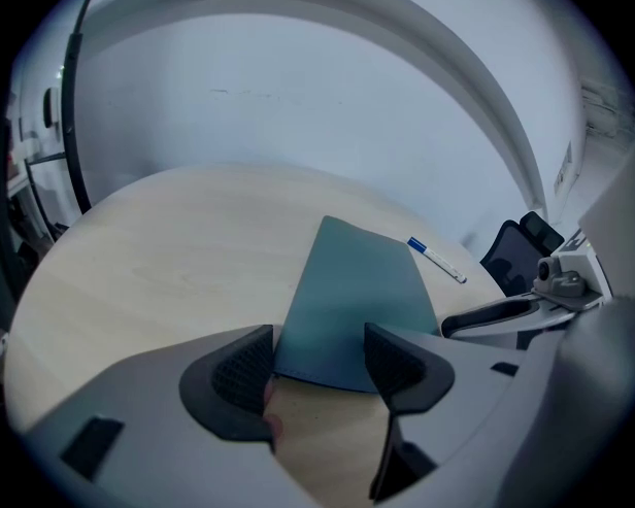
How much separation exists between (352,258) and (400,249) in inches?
3.68

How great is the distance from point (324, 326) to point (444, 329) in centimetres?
12.6

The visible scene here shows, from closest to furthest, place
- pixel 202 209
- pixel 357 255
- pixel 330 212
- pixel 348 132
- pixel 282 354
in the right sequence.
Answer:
pixel 282 354 → pixel 357 255 → pixel 202 209 → pixel 330 212 → pixel 348 132

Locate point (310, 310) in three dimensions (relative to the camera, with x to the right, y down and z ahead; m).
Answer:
(-0.005, 0.042, 0.112)

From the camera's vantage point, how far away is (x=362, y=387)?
0.266 feet

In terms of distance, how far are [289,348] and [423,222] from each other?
600 mm

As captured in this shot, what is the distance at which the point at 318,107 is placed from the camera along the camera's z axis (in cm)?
45.7

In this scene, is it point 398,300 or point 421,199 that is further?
point 421,199

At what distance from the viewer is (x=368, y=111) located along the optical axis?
1.529 feet

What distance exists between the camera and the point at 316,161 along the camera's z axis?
59.6cm

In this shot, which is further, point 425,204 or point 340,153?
point 425,204

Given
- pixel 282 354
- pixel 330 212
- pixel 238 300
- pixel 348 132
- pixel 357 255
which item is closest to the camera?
pixel 282 354

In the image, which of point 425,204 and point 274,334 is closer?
point 274,334

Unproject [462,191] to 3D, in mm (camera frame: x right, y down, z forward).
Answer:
(878, -381, 693)

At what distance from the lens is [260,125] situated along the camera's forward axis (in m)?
0.48

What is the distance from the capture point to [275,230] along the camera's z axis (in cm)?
20.8

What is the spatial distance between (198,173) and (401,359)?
0.48 metres

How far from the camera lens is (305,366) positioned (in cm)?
8.8

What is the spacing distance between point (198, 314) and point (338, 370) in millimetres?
111

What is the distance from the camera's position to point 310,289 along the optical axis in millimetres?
123

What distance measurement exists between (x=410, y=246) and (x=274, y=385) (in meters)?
0.32

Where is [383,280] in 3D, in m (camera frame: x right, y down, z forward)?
(0.064, 0.026, 0.141)

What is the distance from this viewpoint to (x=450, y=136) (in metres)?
0.50
